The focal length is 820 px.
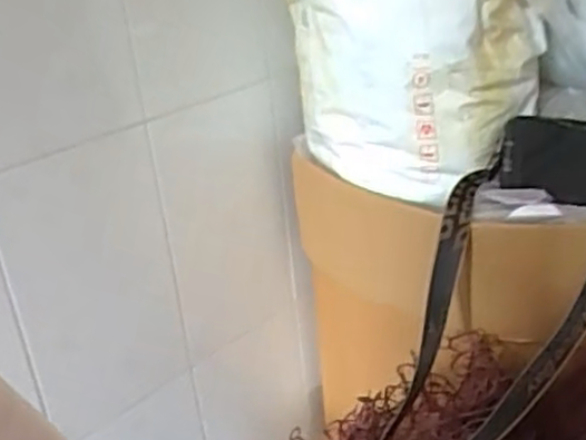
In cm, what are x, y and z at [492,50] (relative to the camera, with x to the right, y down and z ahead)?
(26.0, -21.7, 106.2)

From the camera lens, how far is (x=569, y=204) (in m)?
0.99

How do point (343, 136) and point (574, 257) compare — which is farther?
point (343, 136)

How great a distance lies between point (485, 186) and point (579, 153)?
0.13m

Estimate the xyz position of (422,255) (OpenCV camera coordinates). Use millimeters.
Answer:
(186, 51, 1157)

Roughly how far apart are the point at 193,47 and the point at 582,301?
0.74 m

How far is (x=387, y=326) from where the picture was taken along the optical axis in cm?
130.5

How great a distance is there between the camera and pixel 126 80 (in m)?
1.20

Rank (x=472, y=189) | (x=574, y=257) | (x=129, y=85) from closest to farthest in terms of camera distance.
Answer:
(x=574, y=257) < (x=472, y=189) < (x=129, y=85)

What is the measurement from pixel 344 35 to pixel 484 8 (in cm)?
18.0

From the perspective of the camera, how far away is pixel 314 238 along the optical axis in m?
1.38

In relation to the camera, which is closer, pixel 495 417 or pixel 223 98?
pixel 495 417

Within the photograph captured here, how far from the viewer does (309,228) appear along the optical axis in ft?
4.53

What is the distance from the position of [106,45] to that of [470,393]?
0.69 meters

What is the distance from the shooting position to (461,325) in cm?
108.7

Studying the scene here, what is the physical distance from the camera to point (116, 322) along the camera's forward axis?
131.0 cm

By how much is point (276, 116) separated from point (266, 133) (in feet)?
0.12

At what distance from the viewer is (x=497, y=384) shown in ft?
3.47

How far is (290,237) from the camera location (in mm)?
1408

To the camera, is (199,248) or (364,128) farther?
(199,248)

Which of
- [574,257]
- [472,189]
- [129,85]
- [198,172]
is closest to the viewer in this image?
[574,257]

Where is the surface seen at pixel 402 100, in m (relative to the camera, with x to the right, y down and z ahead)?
(0.144, -0.153, 1.074)

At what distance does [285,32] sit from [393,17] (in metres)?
0.25
